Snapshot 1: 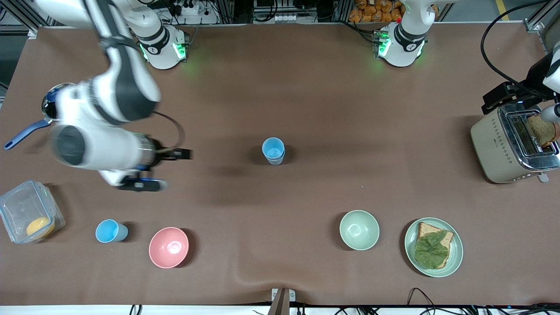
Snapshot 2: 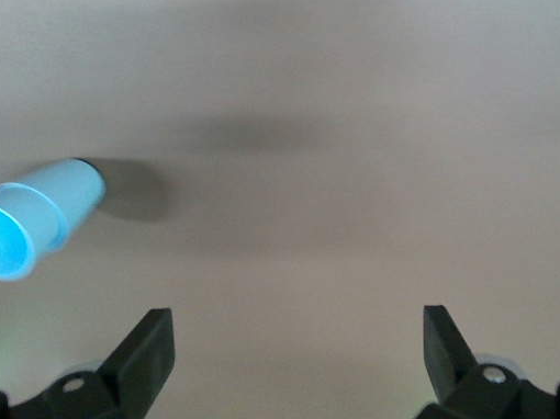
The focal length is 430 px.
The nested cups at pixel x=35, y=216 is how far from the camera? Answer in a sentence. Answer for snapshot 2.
The distance between the lens and the nested cups at pixel x=35, y=216 is 14.8 in.

